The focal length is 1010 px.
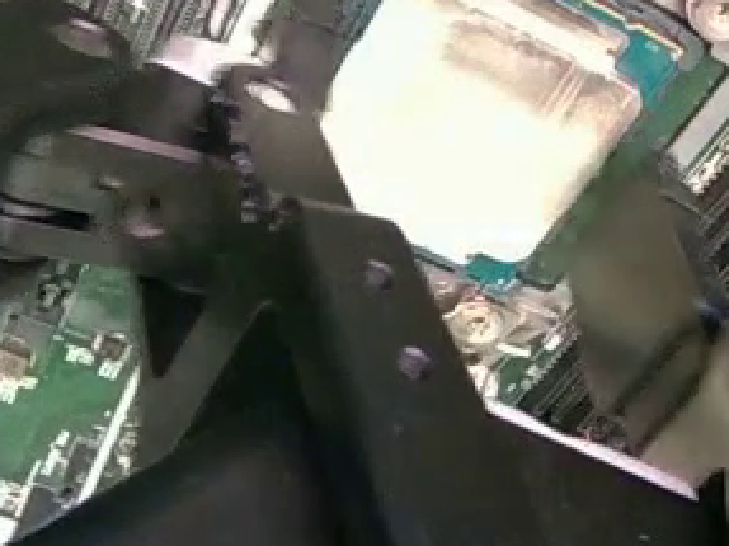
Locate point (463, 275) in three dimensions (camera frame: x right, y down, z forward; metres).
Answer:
(0.017, 0.000, 0.173)

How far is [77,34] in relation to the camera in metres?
0.103

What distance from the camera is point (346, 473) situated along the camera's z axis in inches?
2.85

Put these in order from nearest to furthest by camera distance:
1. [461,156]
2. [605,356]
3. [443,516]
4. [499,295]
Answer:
[443,516] → [605,356] → [461,156] → [499,295]

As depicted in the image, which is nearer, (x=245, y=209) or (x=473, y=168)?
(x=245, y=209)

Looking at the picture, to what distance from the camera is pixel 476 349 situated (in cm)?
18.6

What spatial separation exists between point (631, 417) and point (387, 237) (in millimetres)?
44

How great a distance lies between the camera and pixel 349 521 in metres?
0.071

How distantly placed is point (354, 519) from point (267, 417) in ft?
0.040

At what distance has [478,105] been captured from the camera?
0.488 ft

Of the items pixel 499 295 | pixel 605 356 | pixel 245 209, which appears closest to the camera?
pixel 245 209

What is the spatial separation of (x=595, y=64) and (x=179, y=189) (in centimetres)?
7.0

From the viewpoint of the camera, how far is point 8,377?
205 mm

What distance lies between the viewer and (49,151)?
94 millimetres

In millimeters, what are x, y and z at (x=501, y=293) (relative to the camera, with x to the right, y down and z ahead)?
(24, 3, 177)

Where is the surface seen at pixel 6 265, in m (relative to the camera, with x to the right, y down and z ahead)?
(-0.034, -0.001, 0.097)

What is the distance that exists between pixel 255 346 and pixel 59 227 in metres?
0.022

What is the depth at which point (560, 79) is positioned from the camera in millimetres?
145

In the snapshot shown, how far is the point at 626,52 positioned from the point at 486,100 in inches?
0.86

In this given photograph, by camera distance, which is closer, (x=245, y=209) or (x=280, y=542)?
(x=280, y=542)

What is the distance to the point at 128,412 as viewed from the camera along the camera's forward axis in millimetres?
211

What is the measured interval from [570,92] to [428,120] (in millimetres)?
22

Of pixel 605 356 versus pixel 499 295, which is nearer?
pixel 605 356
